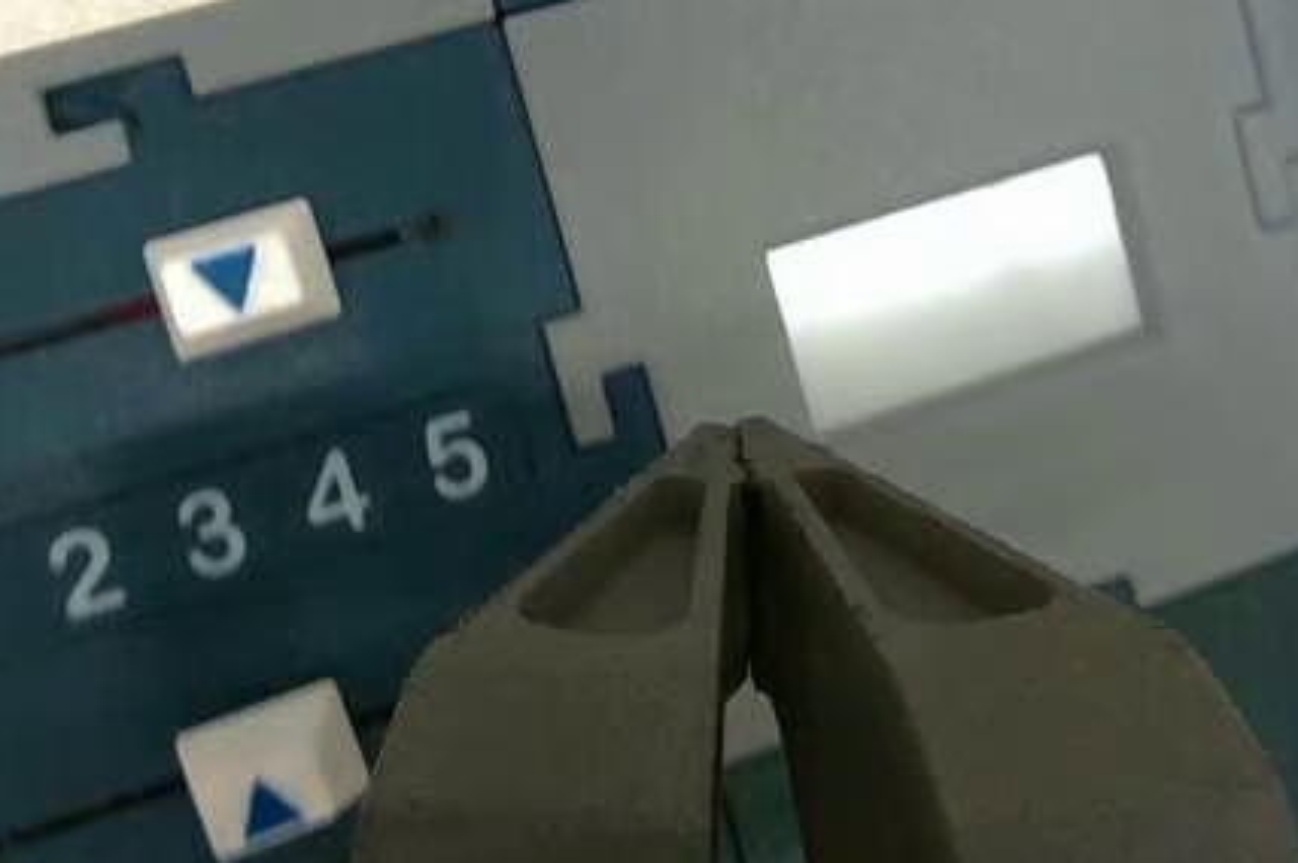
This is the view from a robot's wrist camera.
The true width of the white knob at (269, 764) is 1.9 cm.
Measured from the camera, the white knob at (269, 764) is 14.5 cm away.
The distance of the white knob at (269, 764) from the top slider at (244, 281) is about 5.4 cm.
